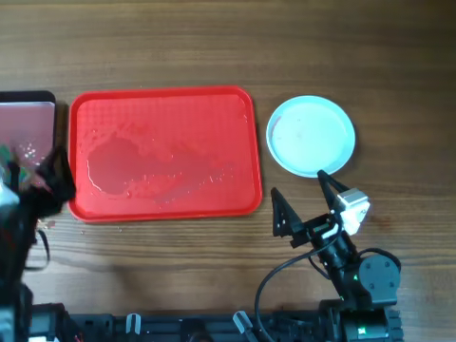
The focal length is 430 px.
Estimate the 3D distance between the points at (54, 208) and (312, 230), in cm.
38.5
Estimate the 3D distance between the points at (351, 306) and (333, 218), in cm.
15.8
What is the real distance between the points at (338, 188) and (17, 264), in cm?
50.9
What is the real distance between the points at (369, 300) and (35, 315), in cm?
49.9
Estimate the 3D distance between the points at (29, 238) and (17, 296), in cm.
8.7
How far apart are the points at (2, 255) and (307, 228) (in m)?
0.434
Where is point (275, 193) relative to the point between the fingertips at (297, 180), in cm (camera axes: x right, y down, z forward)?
-4.4, 2.0, -2.3
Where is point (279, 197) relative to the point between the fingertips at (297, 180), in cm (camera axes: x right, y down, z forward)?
-3.9, 2.5, -3.5
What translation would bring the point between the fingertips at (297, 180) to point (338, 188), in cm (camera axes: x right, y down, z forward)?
6.4, 1.2, -1.4
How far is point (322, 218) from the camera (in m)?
0.676
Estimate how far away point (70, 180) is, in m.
0.632
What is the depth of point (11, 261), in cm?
55.0
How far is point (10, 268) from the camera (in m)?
0.546
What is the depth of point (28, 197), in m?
0.592
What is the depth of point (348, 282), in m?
0.629
